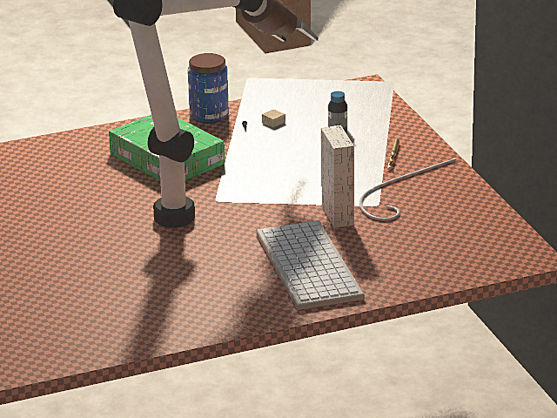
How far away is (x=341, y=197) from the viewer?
4.292 m

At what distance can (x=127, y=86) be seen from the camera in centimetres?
650.0

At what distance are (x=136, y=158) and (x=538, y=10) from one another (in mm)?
921

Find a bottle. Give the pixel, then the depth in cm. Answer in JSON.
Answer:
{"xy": [338, 111], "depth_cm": 465.4}

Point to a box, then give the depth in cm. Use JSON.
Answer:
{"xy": [338, 176], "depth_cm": 426.7}

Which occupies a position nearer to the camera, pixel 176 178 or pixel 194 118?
pixel 176 178

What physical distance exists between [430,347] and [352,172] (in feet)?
3.366

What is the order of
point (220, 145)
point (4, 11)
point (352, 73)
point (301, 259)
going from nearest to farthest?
1. point (301, 259)
2. point (220, 145)
3. point (352, 73)
4. point (4, 11)

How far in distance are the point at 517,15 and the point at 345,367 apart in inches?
37.11

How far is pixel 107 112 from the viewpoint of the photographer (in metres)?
6.346

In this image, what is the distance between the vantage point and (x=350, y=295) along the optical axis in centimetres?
406.5

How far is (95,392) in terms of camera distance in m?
5.050

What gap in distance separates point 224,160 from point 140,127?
0.196 m

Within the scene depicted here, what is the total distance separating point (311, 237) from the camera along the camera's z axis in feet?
13.965

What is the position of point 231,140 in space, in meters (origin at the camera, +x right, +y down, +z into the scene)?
(-0.100, -0.146, 4.667)

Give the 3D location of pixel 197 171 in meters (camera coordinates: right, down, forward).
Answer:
(-0.169, -0.077, 4.524)

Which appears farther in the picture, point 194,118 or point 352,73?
point 352,73

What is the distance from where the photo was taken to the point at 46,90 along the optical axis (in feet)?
21.289

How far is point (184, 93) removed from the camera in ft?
21.161
